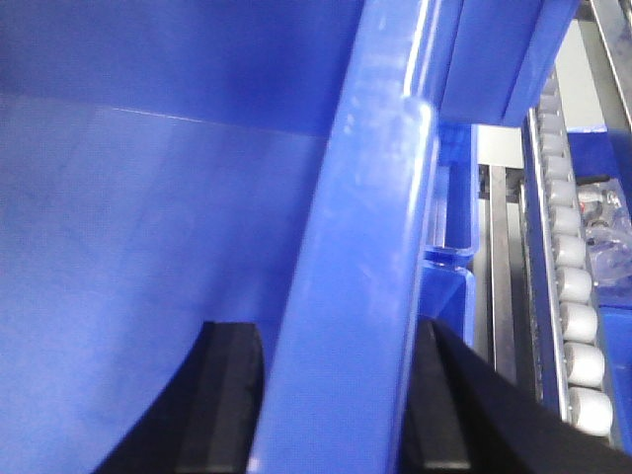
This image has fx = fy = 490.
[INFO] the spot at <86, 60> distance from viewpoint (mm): 292
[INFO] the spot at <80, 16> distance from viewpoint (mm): 271
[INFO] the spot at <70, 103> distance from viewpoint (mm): 322
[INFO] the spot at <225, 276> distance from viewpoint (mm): 270
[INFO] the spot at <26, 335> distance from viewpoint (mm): 265
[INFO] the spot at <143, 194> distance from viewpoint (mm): 289
